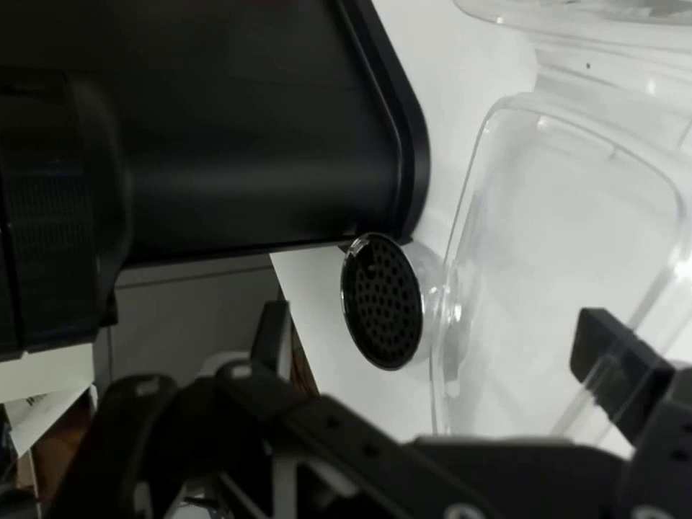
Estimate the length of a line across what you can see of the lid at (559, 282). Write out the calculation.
Real size ≈ 13.7 cm
Edge pixels: (447, 251), (687, 318)
Size in pixels = sqrt((687 - 447)^2 + (318 - 251)^2) = 249 px
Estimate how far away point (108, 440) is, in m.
0.092
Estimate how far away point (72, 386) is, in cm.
171.6
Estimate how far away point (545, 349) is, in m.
0.282
